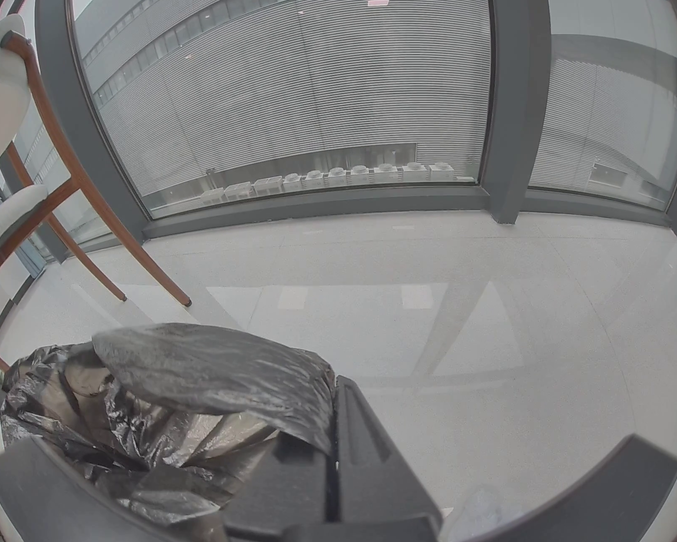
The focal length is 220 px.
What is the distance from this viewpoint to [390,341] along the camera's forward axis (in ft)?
1.218

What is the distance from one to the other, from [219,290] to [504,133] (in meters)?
0.874

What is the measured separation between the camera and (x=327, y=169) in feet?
2.199

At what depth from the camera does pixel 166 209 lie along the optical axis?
80.8 cm

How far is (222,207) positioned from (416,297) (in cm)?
76.7

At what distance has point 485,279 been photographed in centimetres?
42.9

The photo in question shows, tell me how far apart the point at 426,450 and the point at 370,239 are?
0.478 metres

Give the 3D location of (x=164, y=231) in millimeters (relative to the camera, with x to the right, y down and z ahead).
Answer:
(-774, -176, 794)

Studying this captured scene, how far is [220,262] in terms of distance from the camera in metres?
0.604

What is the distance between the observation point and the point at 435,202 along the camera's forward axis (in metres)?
0.624

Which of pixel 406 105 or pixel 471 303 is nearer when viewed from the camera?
pixel 471 303

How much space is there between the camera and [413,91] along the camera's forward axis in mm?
473

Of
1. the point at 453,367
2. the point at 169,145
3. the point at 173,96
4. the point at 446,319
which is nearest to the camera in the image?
the point at 453,367

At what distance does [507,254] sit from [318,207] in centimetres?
56.1

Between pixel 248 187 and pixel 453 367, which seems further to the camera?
pixel 248 187

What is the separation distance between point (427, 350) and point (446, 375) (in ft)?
0.176

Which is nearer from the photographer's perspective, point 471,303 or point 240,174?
point 471,303

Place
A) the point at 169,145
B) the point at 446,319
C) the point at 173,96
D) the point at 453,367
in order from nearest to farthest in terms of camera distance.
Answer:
the point at 453,367 → the point at 446,319 → the point at 173,96 → the point at 169,145

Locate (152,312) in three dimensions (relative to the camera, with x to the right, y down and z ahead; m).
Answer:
(-0.533, 0.120, 0.496)

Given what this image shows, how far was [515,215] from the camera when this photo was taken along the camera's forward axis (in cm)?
52.5

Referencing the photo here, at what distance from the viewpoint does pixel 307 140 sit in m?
0.606

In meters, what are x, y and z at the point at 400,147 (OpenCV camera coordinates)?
(0.191, -0.375, 0.597)

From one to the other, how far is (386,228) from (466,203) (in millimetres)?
282
